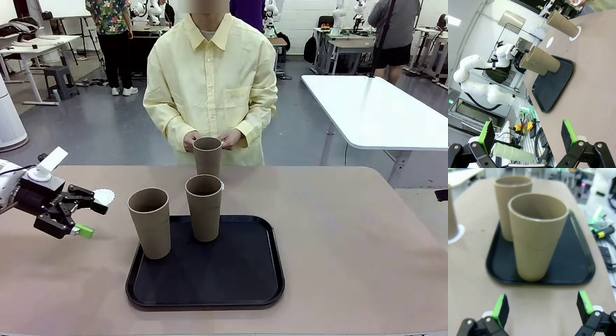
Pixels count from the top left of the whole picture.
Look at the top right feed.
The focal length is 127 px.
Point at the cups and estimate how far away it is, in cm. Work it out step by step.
Pixel: (543, 61)
Endpoints: (529, 52), (558, 69)
Apparent size = sqrt((558 - 529)^2 + (69 - 52)^2) = 34 px
Physical size: about 17.1 cm
Distance = focal length * physical size / apparent size = 127 * 17.1 / 34 = 63.9 cm
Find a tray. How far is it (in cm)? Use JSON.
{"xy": [552, 84], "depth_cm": 61.6}
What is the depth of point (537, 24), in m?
3.98
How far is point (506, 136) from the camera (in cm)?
117.0
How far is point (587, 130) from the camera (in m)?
0.31
